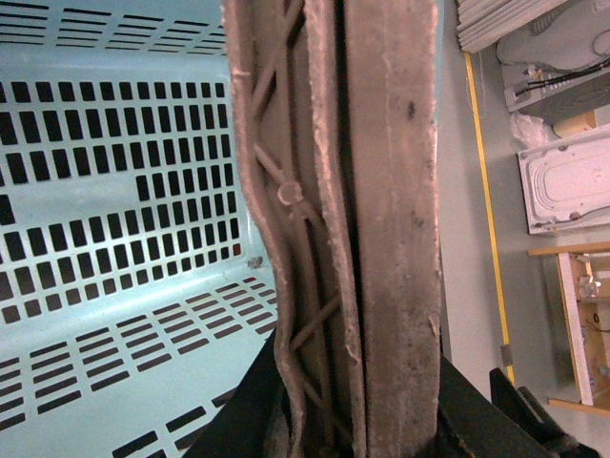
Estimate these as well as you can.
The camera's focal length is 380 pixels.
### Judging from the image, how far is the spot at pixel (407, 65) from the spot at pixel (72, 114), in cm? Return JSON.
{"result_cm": 28.1}

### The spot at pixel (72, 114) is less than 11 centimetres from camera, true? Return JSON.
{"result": false}

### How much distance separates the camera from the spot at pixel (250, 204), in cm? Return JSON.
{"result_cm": 7.4}

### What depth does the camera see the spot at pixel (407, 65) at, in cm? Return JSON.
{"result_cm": 6.4}

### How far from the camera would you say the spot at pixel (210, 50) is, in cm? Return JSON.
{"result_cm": 27.2}

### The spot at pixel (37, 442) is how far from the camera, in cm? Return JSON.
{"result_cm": 21.2}

